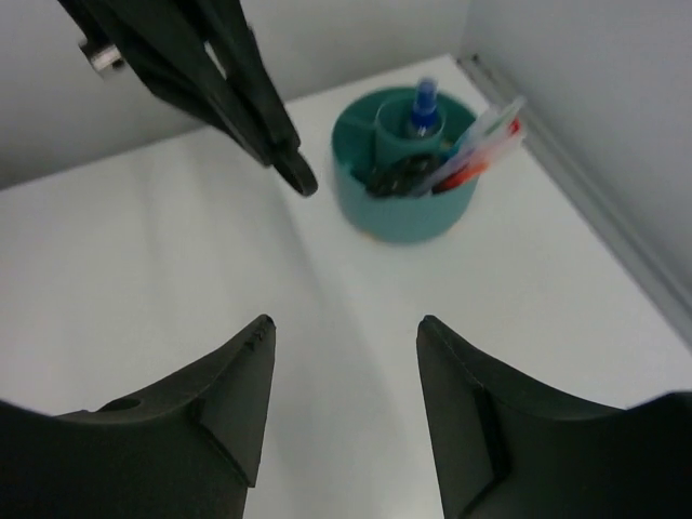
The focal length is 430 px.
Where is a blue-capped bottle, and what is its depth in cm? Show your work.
Pixel: (424, 119)
Endpoints: (422, 78), (422, 137)
Size in the image = 137 - 78 = 59 px
True size ~ 5.1 cm
Distance = focal length * true size / size in the image = 430 * 5.1 / 59 = 37.2 cm
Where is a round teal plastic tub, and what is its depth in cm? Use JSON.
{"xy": [397, 221], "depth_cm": 39.8}
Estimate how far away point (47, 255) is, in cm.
46.2
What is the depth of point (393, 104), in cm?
39.2
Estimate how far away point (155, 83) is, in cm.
19.5
